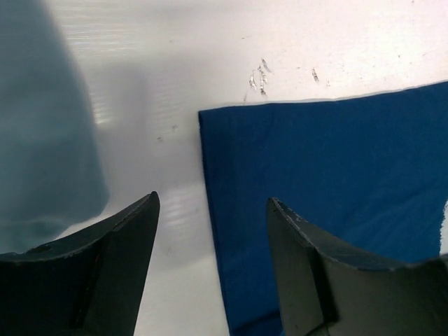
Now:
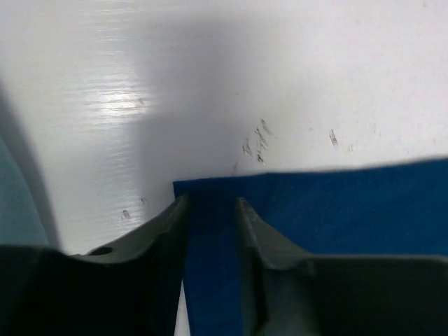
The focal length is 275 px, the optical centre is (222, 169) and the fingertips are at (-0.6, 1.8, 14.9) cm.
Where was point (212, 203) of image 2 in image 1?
[229, 129]
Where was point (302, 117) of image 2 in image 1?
[291, 58]
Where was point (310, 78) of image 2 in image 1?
[295, 27]
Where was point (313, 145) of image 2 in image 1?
[300, 81]
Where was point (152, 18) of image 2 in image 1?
out of view
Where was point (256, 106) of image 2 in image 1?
[257, 48]
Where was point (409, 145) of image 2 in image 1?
[368, 81]
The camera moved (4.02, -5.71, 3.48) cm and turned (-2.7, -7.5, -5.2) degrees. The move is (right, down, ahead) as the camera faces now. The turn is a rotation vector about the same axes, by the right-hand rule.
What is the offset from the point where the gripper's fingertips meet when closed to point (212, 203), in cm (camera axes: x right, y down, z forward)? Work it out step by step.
Same point in image 1: (229, 129)
Lens distortion: small
Corrected for the turn = (229, 129) rotated by (2.7, 7.5, 5.2) degrees = (270, 118)
Disparity in y = 118 - 203 = -85 px
Pixels from centre = 118 - 169 = -51 px
Depth = (focal length * move down - pixels from centre * move ahead) / disparity = (275 * (-5.71) - (-51) * 3.48) / (-85) = (-1570.25 - (-177.48)) / (-85) = -1392.77 / (-85) = 16.4 cm
Right of the camera = (x - centre x) * depth / focal length = (212 - 222) * 16.4 / 275 = -0.6 cm
Down from the camera = (y - centre y) * depth / focal length = (203 - 169) * 16.4 / 275 = 2.0 cm
Offset = (right, down, depth) - fingertips = (-0.6, 2.0, 16.4) - (-0.6, 1.8, 14.9) = (0.0, 0.2, 1.5) cm
Is that point where the fingertips would close? maybe
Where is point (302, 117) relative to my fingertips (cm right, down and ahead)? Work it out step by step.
Same point in image 1: (291, 58)
Lens distortion: small
Corrected for the turn = (291, 58) rotated by (2.7, 7.5, 5.2) degrees = (344, 46)
Disparity in y = 46 - 117 = -71 px
Pixels from centre = 46 - 169 = -123 px
Depth = (focal length * move down - pixels from centre * move ahead) / disparity = (275 * (-5.71) - (-123) * 3.48) / (-71) = (-1570.25 - (-428.04)) / (-71) = -1142.21 / (-71) = 16.1 cm
Right of the camera = (x - centre x) * depth / focal length = (302 - 222) * 16.1 / 275 = 4.7 cm
Down from the camera = (y - centre y) * depth / focal length = (117 - 169) * 16.1 / 275 = -3.0 cm
Offset = (right, down, depth) - fingertips = (4.7, -3.0, 16.1) - (-0.6, 1.8, 14.9) = (5.3, -4.8, 1.2) cm
Is that point where the fingertips would close? no
